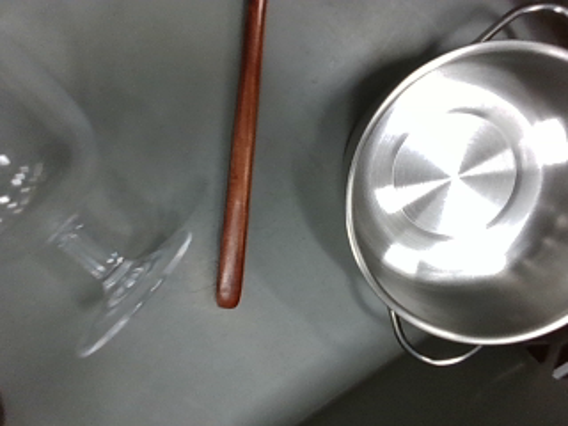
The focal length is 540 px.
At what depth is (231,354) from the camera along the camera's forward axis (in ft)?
0.921

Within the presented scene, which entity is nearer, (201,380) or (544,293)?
(544,293)

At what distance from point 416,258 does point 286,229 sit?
0.217 feet

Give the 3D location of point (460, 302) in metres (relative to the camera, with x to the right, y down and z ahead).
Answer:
(0.079, 0.043, 0.257)

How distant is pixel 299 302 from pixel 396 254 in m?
0.055

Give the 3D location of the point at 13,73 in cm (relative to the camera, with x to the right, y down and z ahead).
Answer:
(-12.3, -6.1, 24.1)

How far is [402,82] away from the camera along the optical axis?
20.7 cm

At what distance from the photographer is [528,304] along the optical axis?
0.242m

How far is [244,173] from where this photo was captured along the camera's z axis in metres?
0.255

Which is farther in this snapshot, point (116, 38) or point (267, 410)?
point (267, 410)

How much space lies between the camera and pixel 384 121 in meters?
0.257

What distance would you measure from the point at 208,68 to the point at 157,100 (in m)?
0.028

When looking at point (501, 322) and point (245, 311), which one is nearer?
point (501, 322)

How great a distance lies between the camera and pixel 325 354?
0.282 meters

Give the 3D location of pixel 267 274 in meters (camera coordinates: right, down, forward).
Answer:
(-0.013, 0.031, 0.273)

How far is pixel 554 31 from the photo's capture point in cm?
25.0

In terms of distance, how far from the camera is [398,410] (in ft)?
0.835

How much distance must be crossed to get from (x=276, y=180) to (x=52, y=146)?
0.330ft

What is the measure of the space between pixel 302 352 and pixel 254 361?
2.5 centimetres

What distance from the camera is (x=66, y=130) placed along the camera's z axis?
243 mm

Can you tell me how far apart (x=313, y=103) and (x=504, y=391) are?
0.493 ft
